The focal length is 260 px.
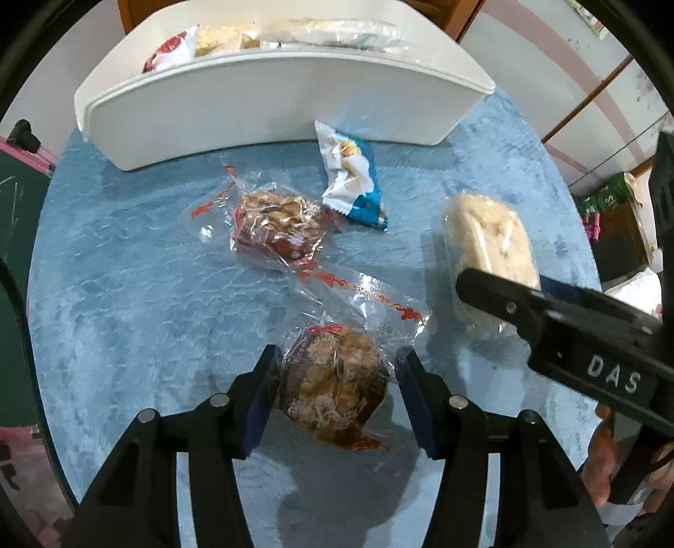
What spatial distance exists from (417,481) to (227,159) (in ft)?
0.849

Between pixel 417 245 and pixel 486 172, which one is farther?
pixel 486 172

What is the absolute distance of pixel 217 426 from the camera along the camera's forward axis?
0.061m

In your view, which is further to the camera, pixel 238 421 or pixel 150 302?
pixel 150 302

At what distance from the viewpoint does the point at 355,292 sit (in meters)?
0.115

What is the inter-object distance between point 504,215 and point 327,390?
12.7 centimetres

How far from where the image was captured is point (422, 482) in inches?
5.15

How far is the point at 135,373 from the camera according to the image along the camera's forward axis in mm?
118

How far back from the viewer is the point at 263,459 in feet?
0.395

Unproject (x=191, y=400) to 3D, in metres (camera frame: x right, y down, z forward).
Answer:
(-0.082, 0.065, 0.122)

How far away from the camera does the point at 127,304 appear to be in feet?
0.412

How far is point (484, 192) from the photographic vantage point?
194 mm

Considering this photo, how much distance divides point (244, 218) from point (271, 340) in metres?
0.067

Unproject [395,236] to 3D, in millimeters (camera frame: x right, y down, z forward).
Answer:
(40, -33, 166)

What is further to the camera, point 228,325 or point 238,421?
point 228,325

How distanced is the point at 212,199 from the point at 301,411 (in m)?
0.139

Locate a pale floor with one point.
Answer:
(543,63)

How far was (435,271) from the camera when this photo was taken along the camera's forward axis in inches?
6.51
